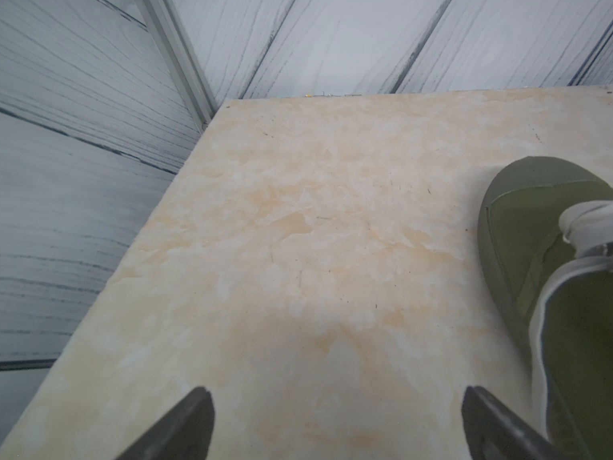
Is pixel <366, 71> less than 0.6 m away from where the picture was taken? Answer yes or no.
Yes
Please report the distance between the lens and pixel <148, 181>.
36.4 cm
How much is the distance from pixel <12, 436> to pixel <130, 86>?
32.5 cm
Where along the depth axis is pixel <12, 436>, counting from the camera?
17.7 cm
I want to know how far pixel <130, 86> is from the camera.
34.4 cm
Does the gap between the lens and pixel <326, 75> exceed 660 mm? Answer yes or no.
No
